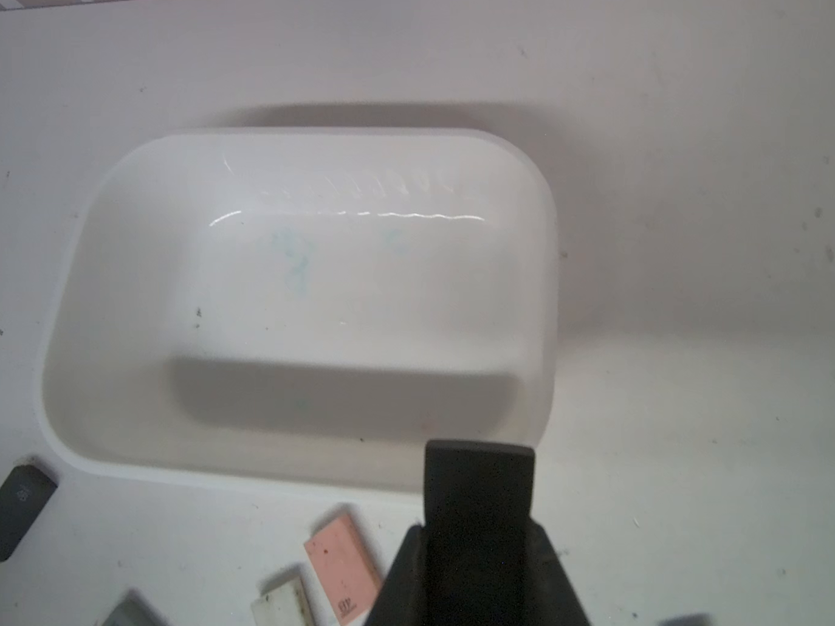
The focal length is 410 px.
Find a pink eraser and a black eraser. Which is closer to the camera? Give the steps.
Pink eraser: at (349, 578), depth: about 21.3 cm
Black eraser: at (13, 509), depth: about 23.8 cm
Comparison: 21.3 < 23.8
Answer: pink eraser
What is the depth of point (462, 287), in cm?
24.9
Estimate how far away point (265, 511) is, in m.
0.233
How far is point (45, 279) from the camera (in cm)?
28.2
